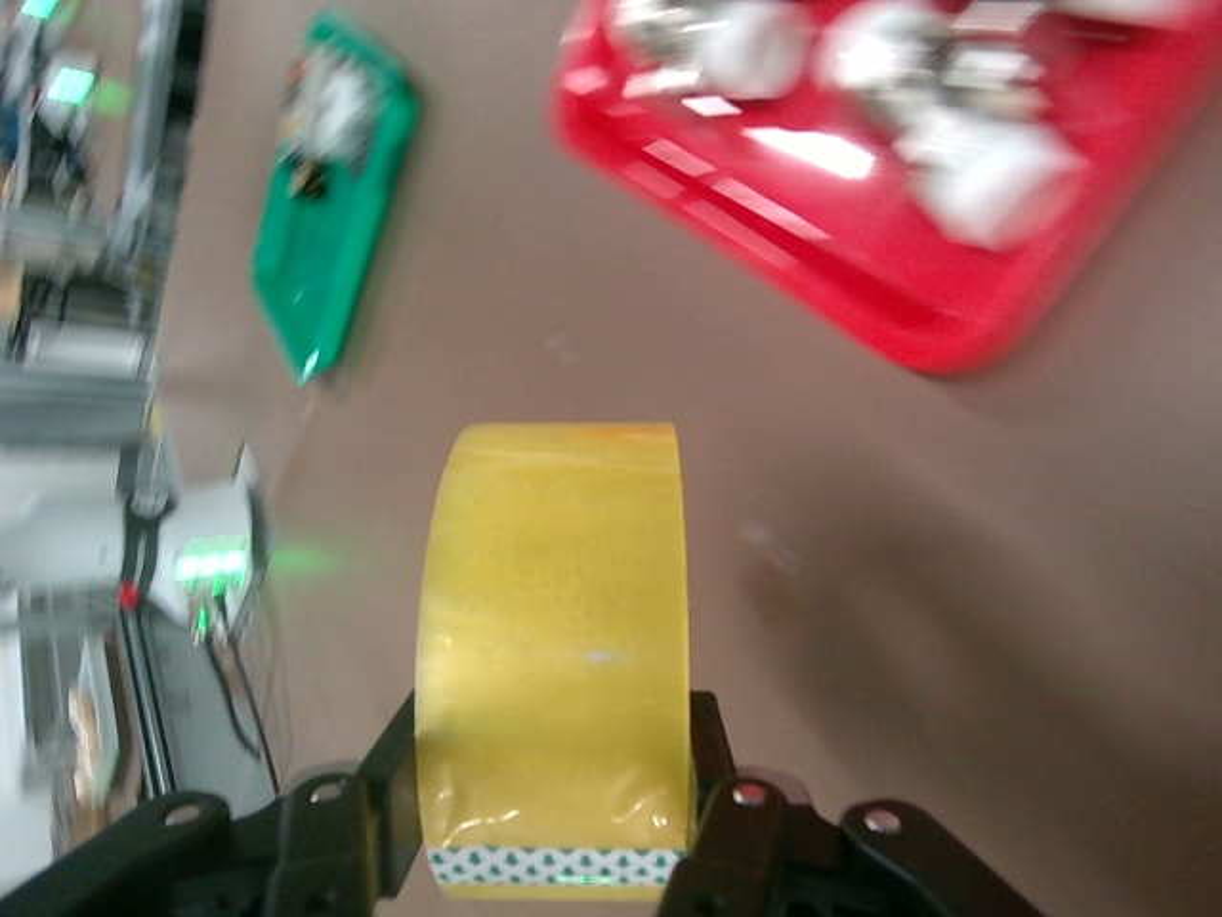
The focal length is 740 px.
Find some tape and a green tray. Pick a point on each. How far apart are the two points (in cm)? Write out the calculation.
Tape: at (554, 734), depth ~ 13.0 cm
Green tray: at (333, 180), depth ~ 79.8 cm
Difference in the image plane ~ 46.1 cm
Depth difference = 79.8 - 13.0 = 66.8 cm
Total distance = sqrt(difference in the image plane**2 + depth difference**2) = sqrt(46.1**2 + 66.8**2) = 81.2 cm
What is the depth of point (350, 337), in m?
0.770
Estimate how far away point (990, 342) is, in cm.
27.2
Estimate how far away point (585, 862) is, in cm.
13.5
